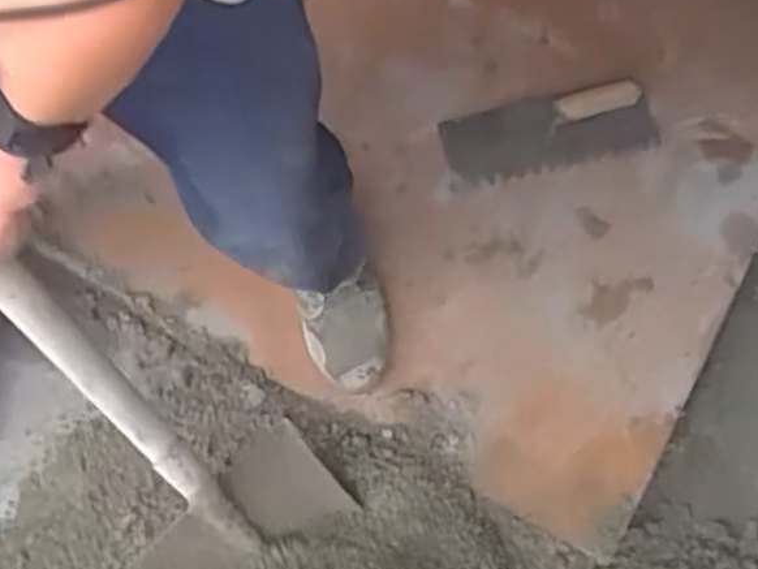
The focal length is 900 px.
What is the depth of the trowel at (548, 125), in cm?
116.2
